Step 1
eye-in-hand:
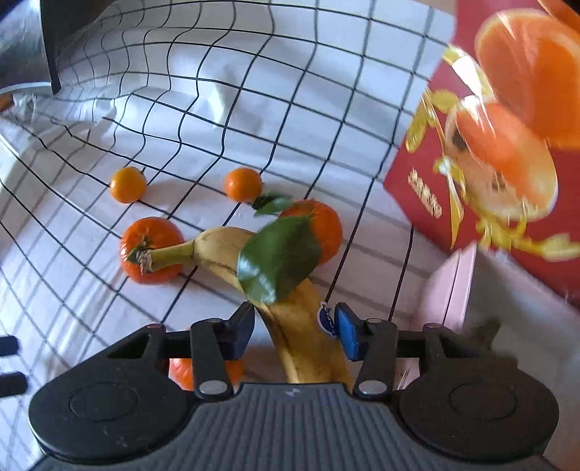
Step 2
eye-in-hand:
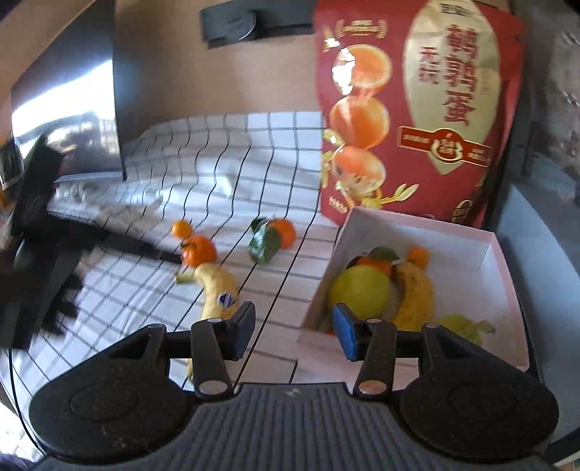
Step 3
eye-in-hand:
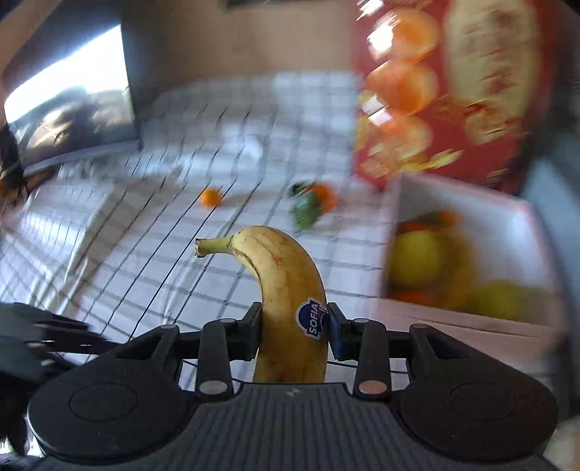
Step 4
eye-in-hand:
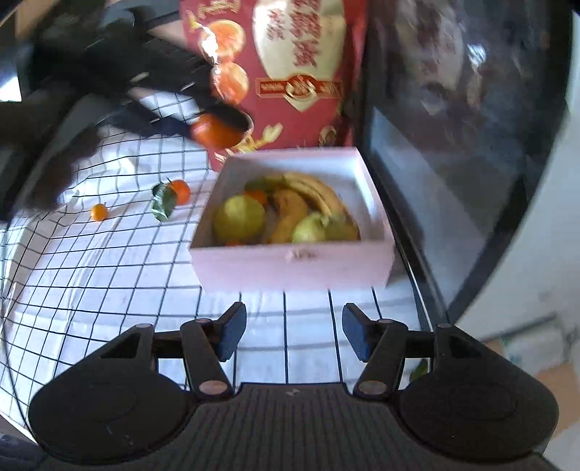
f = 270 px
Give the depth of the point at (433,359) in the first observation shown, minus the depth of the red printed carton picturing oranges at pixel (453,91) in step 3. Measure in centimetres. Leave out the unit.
-17.3
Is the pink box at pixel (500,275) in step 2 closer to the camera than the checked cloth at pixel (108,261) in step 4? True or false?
True
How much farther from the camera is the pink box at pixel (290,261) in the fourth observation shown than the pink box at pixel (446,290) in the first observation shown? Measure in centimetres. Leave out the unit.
10.4
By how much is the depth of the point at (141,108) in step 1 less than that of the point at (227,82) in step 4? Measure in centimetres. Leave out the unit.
10.4
